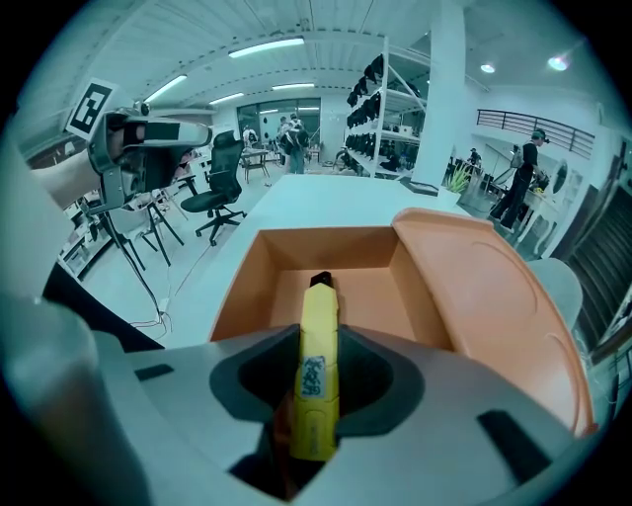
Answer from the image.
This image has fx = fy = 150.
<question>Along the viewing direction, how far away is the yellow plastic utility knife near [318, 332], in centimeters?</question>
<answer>about 9.8 centimeters</answer>
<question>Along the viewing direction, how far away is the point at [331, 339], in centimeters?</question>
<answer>about 9.6 centimeters</answer>
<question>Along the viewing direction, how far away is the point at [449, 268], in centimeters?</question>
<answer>about 8.4 centimeters</answer>
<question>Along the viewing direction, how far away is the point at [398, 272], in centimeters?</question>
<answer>about 14.4 centimeters</answer>
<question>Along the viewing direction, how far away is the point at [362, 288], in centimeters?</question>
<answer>about 15.2 centimeters</answer>
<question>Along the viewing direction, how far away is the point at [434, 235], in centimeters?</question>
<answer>about 10.9 centimeters</answer>
